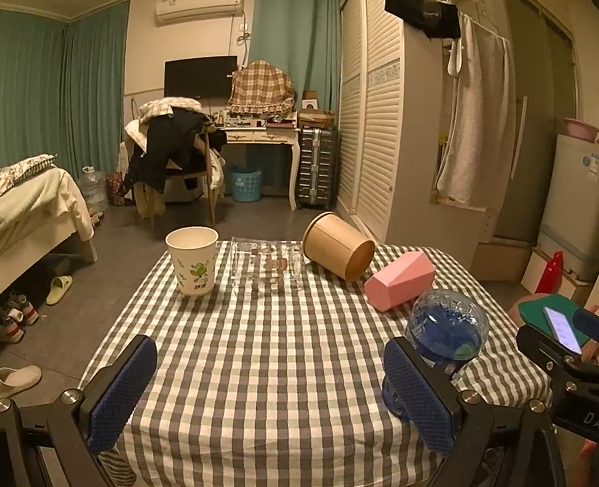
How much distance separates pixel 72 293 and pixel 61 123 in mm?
2706

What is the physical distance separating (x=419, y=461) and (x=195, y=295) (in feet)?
1.101

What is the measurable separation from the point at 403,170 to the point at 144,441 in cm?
127.2

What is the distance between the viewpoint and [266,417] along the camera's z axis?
204 millimetres

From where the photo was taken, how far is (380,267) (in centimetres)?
46.9

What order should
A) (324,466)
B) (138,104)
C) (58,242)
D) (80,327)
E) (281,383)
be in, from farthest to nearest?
(138,104) → (58,242) → (80,327) → (281,383) → (324,466)

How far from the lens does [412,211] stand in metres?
1.245

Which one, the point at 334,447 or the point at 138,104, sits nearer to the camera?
the point at 334,447

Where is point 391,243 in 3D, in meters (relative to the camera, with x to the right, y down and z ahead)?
(0.454, -0.004, 1.316)

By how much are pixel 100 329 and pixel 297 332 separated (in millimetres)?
988

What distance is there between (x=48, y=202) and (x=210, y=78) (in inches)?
77.26

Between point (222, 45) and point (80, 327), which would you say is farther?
point (222, 45)

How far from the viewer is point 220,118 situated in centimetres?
222.1

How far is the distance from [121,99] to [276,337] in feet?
10.494

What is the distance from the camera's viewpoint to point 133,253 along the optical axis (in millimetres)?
1452

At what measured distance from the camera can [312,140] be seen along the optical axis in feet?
7.073

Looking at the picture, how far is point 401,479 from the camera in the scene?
15.9cm

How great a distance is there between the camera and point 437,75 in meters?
0.983

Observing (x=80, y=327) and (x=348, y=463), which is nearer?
(x=348, y=463)

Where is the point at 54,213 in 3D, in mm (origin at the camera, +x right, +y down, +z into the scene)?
(-1155, -167, 931)

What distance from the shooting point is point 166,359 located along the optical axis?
24.7 cm

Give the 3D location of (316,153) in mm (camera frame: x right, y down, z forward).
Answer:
(148, -739, 2197)

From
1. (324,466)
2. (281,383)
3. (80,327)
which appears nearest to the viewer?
(324,466)
